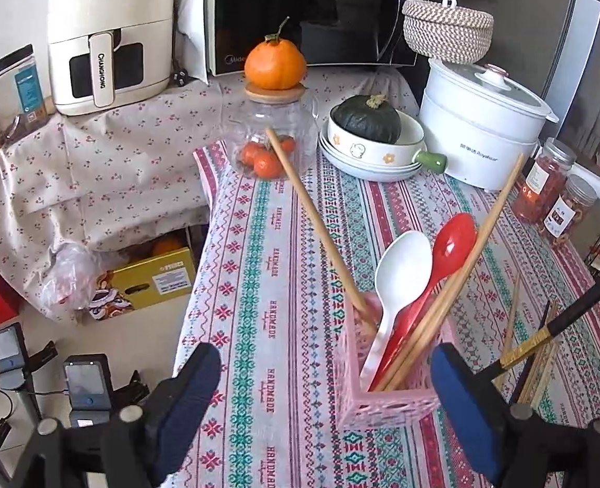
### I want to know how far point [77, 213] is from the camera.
approximately 478 mm

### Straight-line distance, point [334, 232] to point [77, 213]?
approximately 459 mm

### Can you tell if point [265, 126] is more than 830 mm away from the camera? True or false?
false

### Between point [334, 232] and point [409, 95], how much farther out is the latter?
approximately 302 mm

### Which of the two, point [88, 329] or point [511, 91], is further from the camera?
point [88, 329]

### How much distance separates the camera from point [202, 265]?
approximately 353 mm

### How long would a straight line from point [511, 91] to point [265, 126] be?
approximately 411 mm

